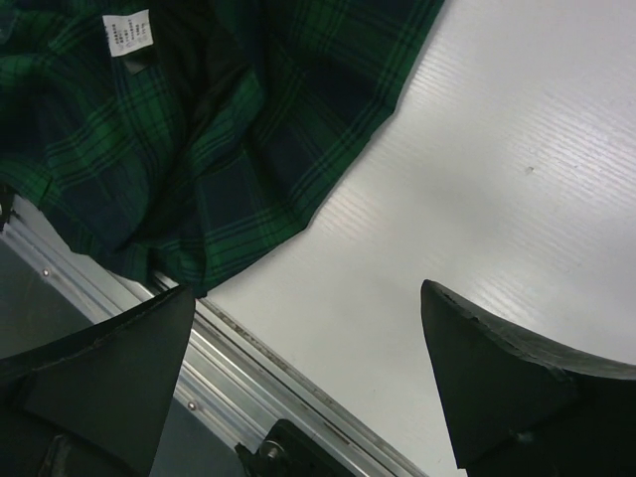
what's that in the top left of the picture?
it's a piece of green and navy plaid fabric, maybe a garment.
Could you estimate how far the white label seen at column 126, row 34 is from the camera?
About 10.8 inches
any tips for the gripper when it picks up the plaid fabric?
pinch a raised fold and lift slowly
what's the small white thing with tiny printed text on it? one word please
label
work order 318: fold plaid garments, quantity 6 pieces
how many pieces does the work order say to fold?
6 pieces
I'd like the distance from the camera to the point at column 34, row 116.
About 13.3 inches
